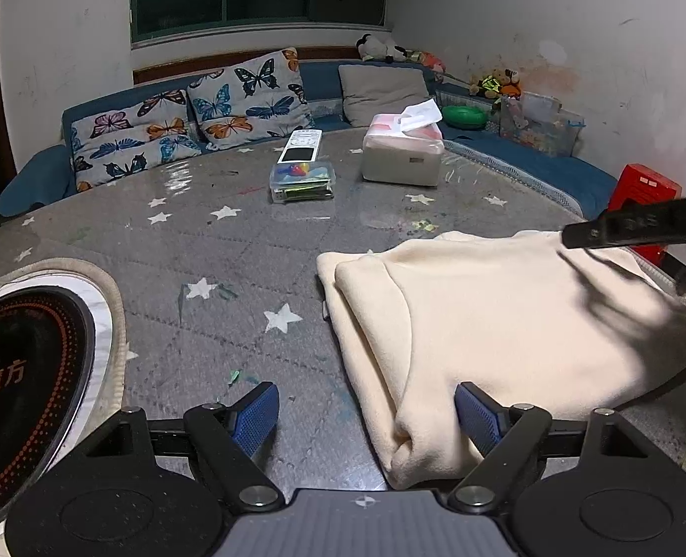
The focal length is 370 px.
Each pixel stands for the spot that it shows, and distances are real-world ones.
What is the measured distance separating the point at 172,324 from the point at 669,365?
317mm

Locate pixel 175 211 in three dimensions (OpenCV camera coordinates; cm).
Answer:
(-17.1, -7.0, 34.8)

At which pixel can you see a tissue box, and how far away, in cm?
(403,153), 37.3 cm

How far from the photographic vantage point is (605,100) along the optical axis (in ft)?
4.632

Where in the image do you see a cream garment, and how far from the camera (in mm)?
(515,323), 183 mm

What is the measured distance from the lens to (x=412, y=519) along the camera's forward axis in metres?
0.052

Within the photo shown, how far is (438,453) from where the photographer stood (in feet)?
0.412

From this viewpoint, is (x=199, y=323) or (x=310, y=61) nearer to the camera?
(x=199, y=323)

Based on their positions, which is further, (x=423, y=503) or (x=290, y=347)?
(x=290, y=347)

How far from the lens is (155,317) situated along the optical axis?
22.0cm

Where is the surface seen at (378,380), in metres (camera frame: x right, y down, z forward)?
(0.017, 0.049, 0.173)

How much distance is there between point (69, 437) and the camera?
0.146 m

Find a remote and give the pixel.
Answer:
[299,146]

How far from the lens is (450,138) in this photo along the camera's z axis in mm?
1699

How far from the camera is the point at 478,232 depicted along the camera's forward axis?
0.315 meters

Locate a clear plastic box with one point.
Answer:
[301, 180]

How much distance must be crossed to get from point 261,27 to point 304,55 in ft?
1.376

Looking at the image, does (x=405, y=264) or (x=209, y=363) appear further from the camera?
(x=405, y=264)

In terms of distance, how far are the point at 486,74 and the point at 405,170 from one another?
87.97 inches

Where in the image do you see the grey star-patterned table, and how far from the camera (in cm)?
(214, 258), 27.6 cm

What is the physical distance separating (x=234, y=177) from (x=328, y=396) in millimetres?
320

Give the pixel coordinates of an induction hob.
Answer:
(15,372)

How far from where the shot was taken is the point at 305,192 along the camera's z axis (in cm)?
35.4
